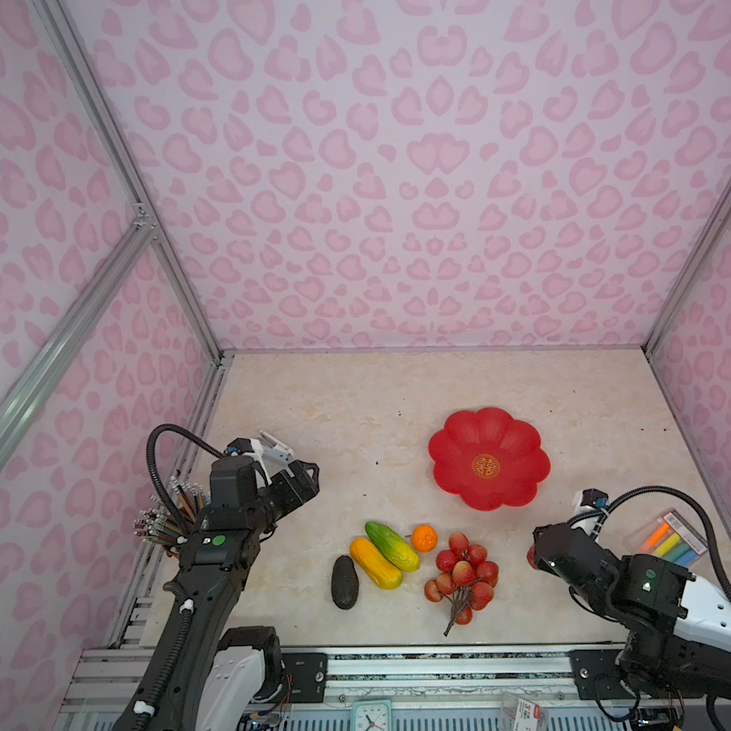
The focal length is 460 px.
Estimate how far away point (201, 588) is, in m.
0.516
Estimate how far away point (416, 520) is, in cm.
92.9
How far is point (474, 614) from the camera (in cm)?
80.4
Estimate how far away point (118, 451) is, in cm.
88.6
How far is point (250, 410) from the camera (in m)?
1.120
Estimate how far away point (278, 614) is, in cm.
82.0
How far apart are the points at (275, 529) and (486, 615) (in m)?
0.404
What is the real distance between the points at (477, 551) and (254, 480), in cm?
41.2
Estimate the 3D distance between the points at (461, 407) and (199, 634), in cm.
74.9
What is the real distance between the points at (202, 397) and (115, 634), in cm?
56.0
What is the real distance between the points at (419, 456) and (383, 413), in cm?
14.5
